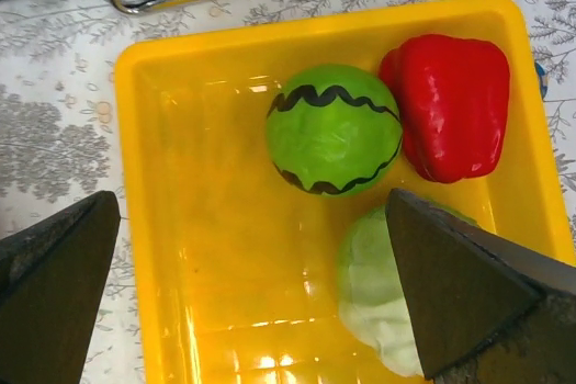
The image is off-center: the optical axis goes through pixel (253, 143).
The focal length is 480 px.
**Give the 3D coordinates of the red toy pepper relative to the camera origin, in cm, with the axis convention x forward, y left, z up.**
(27.3, -11.0, 4.1)

